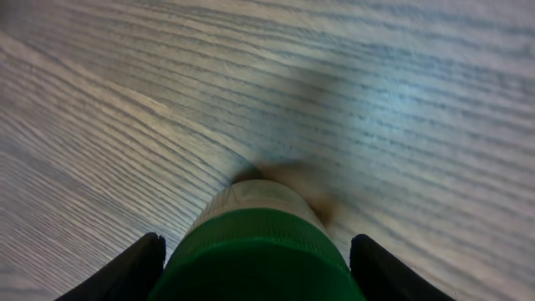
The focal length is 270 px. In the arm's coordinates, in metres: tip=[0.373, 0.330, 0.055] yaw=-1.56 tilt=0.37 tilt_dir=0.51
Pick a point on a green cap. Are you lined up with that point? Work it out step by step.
Green cap: pixel (260, 250)
Spot straight below the gripper: (264, 248)
Error right in the image ≈ 0.002 m
Error up in the image ≈ 0.008 m
Image right, in the arm's axes = (cos(yaw), sin(yaw)) = (cos(-1.56), sin(-1.56)) = (0.011, -1.000)
Image up, in the arm's axes = (-sin(yaw), cos(yaw)) = (1.000, 0.011)
Move = error right × image right + error up × image up = 0.002 × (0.011, -1.000) + 0.008 × (1.000, 0.011) = (0.008, -0.002) m
New position = tip + move = (0.373, 0.330) + (0.008, -0.002) = (0.381, 0.328) m
Length of the move = √(0.008² + (-0.002)²) = 0.008 m
Lined up (within 0.02 m)? 0.008 < 0.02, so yes
